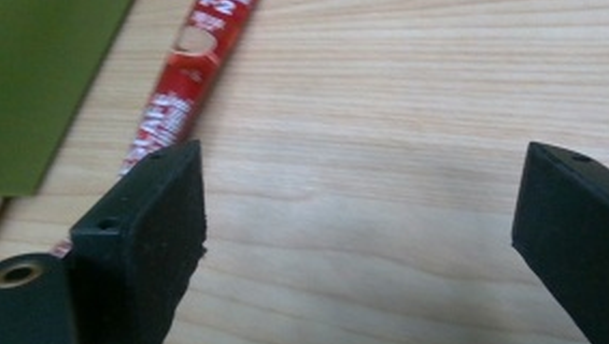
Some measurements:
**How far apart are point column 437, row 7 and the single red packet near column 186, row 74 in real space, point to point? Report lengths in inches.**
~3.7 inches

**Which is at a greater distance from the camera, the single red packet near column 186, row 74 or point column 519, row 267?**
the single red packet near column 186, row 74

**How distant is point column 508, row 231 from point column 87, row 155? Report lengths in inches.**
~5.6 inches

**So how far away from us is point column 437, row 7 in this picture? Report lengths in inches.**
~6.7 inches

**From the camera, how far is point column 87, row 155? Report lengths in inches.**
~6.6 inches

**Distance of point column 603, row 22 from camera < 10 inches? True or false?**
true

